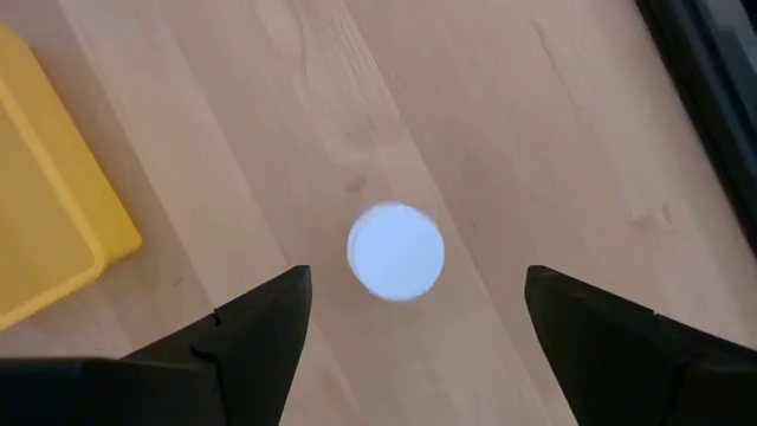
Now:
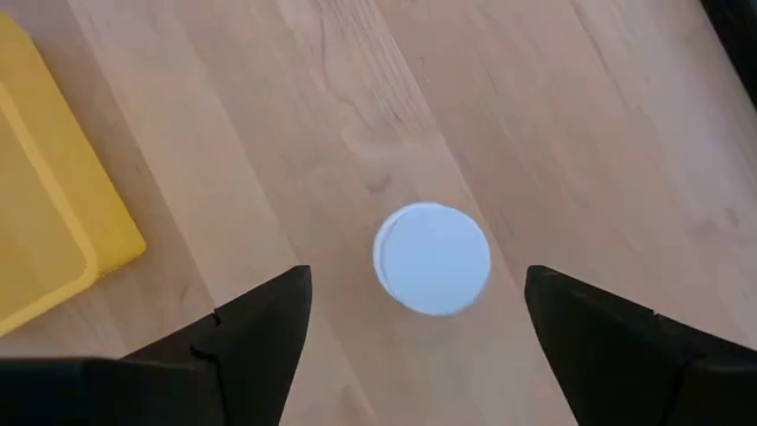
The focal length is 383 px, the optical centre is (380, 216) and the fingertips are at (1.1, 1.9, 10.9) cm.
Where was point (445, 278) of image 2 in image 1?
[406, 270]
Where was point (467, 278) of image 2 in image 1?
[425, 268]
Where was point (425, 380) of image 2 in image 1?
[395, 360]
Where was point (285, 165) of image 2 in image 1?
[270, 166]
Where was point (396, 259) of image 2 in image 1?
[366, 255]
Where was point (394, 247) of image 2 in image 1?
[364, 245]
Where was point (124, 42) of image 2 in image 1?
[117, 46]
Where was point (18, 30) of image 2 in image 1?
[15, 37]
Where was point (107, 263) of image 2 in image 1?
[111, 258]
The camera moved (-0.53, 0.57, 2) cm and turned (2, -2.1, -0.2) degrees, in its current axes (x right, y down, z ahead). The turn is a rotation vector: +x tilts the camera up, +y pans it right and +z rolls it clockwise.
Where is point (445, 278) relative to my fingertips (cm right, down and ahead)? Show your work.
Match in image 1: (406, 270)
Lens distortion: small
Without the rotation = (406, 270) rotated by (-2, 2.1, 0.2) degrees = (420, 284)
Parallax in x = 420 - 445 = -25 px
Pixels from centre = 420 - 380 = 40 px
Depth = (focal length * move right - pixels from centre * move ahead) / parallax = (383 * (-0.53) - 40 * 2) / (-25) = (-202.99 - 80) / (-25) = -282.99 / (-25) = 11.3 cm
Right of the camera = (x - centre x) * depth / focal length = (445 - 380) * 11.3 / 383 = 1.9 cm
Down from the camera = (y - centre y) * depth / focal length = (278 - 216) * 11.3 / 383 = 1.8 cm
Offset = (right, down, depth) - fingertips = (1.9, 1.8, 11.3) - (1.1, 1.9, 10.9) = (0.8, -0.1, 0.4) cm
Would the fingertips close on that exact spot? yes
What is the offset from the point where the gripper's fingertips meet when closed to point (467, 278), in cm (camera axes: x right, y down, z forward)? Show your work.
Match in image 1: (425, 268)
Lens distortion: small
Without the rotation = (425, 268) rotated by (-2, 2.1, 0.2) degrees = (439, 282)
Parallax in x = 439 - 467 = -28 px
Pixels from centre = 439 - 380 = 59 px
Depth = (focal length * move right - pixels from centre * move ahead) / parallax = (383 * (-0.53) - 59 * 2) / (-28) = (-202.99 - 118) / (-28) = -320.99 / (-28) = 11.5 cm
Right of the camera = (x - centre x) * depth / focal length = (467 - 380) * 11.5 / 383 = 2.6 cm
Down from the camera = (y - centre y) * depth / focal length = (278 - 216) * 11.5 / 383 = 1.9 cm
Offset = (right, down, depth) - fingertips = (2.6, 1.9, 11.5) - (1.1, 1.9, 10.9) = (1.5, 0.0, 0.6) cm
Would the fingertips close on that exact spot? maybe
